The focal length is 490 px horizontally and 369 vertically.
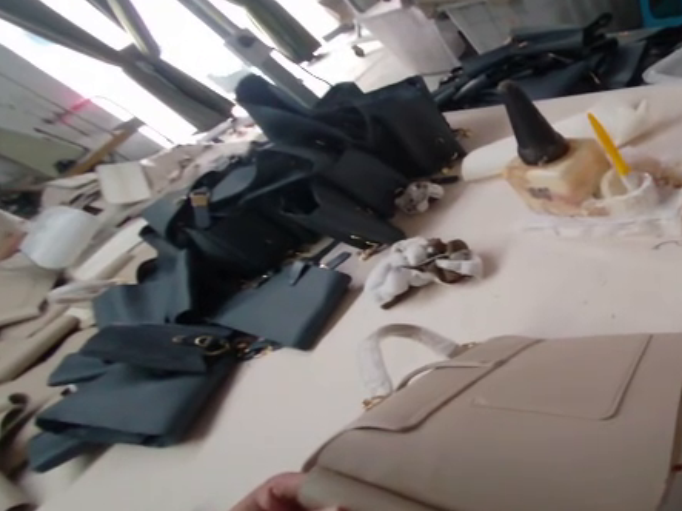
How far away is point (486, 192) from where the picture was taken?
842 mm

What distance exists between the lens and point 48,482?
0.992 meters

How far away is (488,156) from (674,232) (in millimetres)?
419

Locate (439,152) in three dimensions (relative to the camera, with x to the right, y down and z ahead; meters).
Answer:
(0.196, -0.280, 1.016)

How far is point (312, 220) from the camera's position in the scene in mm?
865

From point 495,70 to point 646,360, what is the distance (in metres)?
1.235

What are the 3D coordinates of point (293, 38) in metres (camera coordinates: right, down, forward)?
(-0.510, -3.912, 7.597)

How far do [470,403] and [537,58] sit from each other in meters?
1.288

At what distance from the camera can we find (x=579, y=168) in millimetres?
602

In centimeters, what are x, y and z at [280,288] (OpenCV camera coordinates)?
(-9.5, 7.9, 96.9)

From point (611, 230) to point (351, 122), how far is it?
549 mm

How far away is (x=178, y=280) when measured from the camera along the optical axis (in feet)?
3.609

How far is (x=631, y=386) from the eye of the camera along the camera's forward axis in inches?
11.52

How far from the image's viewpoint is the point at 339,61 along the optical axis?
22.298 feet

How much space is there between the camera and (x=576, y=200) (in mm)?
618

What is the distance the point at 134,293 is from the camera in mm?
1184
